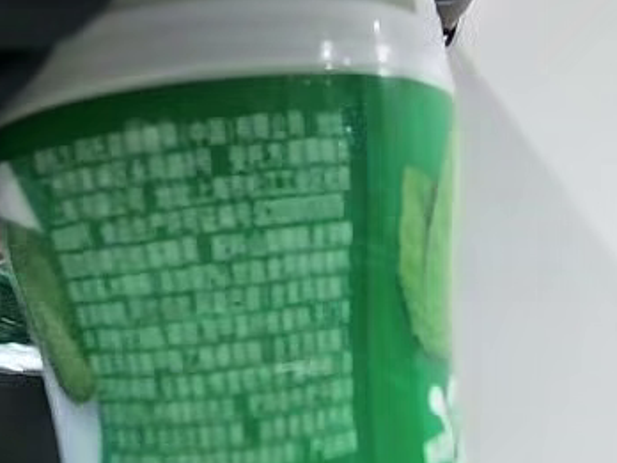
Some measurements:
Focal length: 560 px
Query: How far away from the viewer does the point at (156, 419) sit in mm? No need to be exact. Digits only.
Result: 67
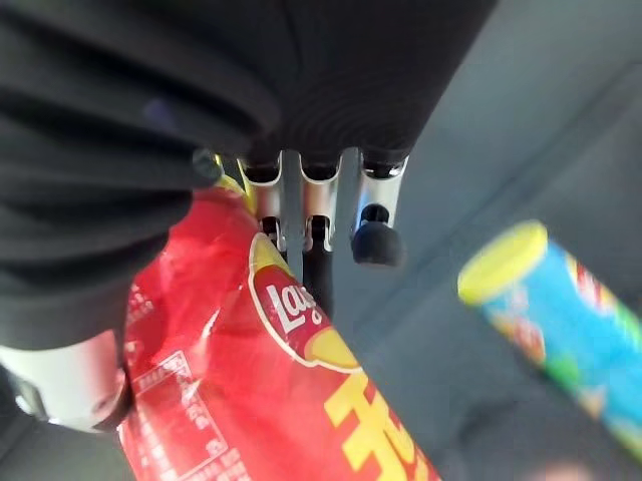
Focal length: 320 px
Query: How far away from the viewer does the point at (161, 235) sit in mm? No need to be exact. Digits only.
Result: 67
